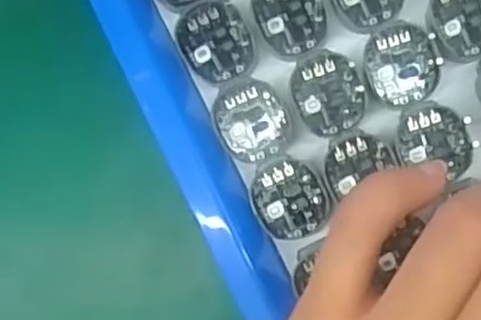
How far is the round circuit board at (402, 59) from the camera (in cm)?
23.7
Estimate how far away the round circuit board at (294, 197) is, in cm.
23.8
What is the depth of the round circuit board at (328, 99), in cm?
23.7
